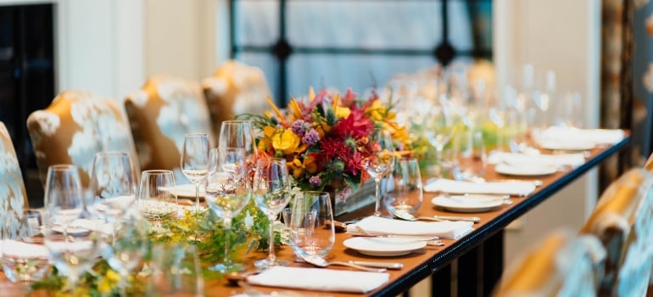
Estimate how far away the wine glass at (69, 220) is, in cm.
189.3
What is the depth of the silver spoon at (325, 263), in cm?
213.7
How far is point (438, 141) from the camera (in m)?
3.543
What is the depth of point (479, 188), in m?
3.176
